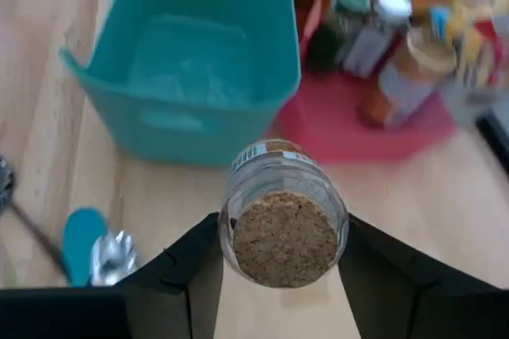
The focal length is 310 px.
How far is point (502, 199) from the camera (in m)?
0.39
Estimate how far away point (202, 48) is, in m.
0.42
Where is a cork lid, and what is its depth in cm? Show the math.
Position in the image: (431, 52)
Edges: (407, 37), (454, 69)
Apparent size = sqrt((454 - 407)**2 + (69 - 37)**2) = 57 px
Actual size ~ 6.4 cm
Depth = focal length * actual size / apparent size = 310 * 6.4 / 57 = 34.8 cm
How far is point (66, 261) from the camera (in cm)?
25.5
